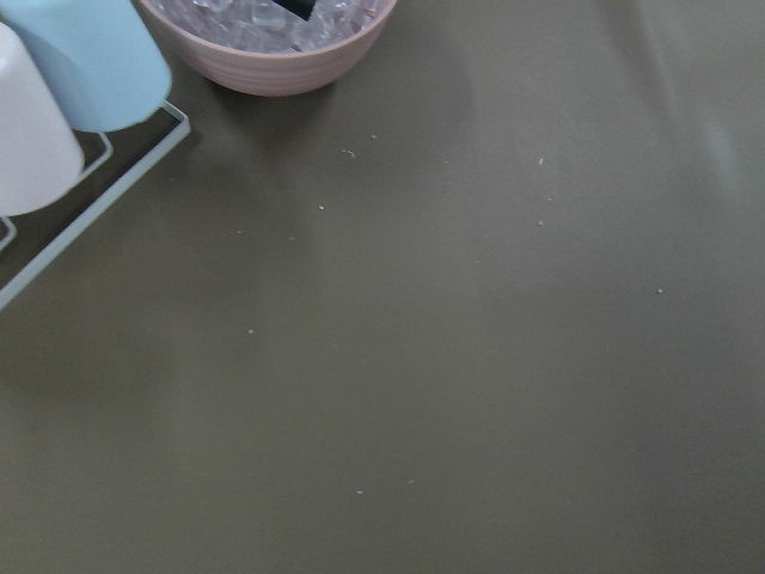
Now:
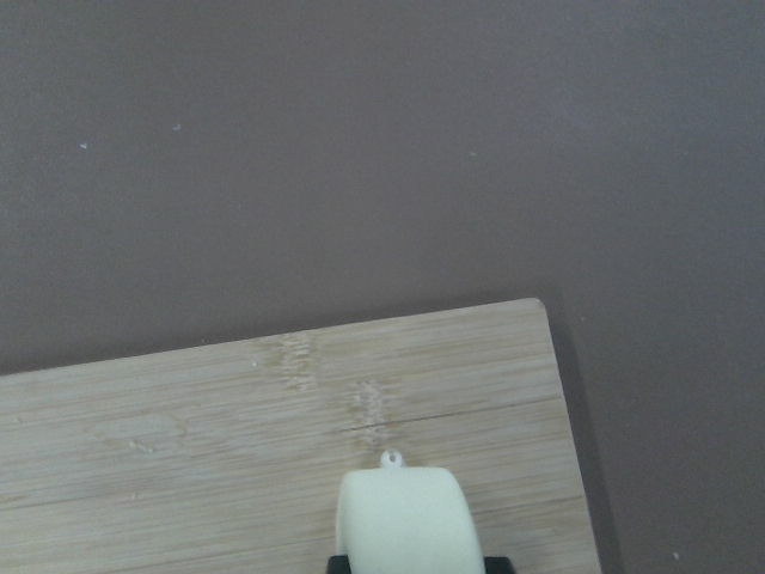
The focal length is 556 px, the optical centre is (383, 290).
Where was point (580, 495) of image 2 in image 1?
out of view
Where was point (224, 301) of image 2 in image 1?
out of view
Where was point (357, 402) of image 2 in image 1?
out of view
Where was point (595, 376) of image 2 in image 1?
out of view
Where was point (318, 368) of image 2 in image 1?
out of view
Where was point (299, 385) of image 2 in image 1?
out of view
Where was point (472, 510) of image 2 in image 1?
out of view
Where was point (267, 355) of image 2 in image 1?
out of view
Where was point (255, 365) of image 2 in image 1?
out of view
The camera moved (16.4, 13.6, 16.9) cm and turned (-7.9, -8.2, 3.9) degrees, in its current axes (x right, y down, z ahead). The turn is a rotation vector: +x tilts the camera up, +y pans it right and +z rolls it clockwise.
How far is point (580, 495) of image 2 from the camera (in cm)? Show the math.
Match in image 1: out of view, so can't triangulate
Estimated depth: about 17.6 cm
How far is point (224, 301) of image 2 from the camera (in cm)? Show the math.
Match in image 1: out of view, so can't triangulate
Estimated depth: about 20.4 cm
